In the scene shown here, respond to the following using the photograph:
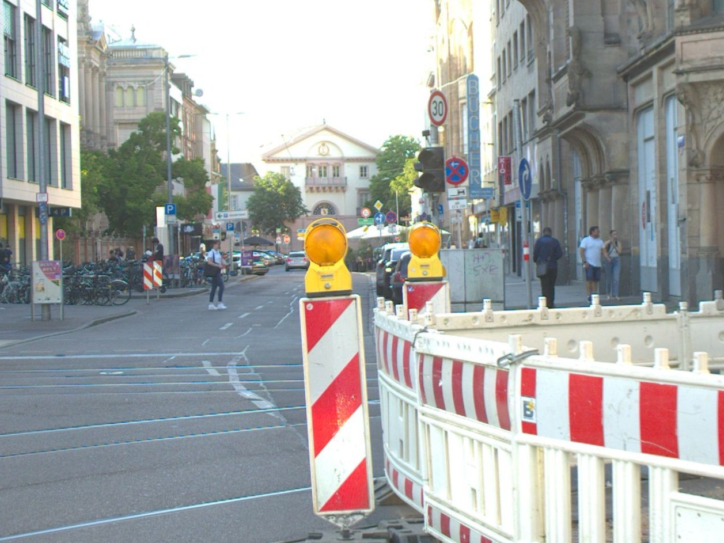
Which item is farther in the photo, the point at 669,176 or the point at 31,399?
the point at 669,176

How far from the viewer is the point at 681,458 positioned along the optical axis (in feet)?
22.1

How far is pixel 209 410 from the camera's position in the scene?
57.6 ft

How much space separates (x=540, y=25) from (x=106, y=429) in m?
63.0

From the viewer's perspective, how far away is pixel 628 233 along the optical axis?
1729 inches

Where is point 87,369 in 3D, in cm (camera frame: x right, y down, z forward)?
(-326, 116, 2331)

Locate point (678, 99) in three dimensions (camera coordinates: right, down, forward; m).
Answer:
(6.60, -3.58, 41.48)

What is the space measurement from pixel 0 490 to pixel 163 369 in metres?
11.1

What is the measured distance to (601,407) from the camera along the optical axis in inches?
280

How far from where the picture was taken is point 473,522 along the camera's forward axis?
29.2 feet

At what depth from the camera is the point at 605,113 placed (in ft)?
152

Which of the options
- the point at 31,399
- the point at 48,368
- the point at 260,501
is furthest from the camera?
the point at 48,368

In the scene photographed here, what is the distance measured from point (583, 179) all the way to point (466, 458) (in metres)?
52.2

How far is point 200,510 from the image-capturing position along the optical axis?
1103 cm

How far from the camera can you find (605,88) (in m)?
46.3

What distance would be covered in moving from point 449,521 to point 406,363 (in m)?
1.70

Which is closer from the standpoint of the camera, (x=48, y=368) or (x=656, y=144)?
(x=48, y=368)

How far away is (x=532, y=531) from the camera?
7.55 meters

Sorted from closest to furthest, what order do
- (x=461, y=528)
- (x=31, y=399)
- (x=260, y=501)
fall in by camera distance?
1. (x=461, y=528)
2. (x=260, y=501)
3. (x=31, y=399)

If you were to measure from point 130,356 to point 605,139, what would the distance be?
25.5 meters

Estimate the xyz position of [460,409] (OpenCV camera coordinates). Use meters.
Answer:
(0.45, 0.63, 9.05)

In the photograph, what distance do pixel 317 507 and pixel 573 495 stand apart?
3.88 metres
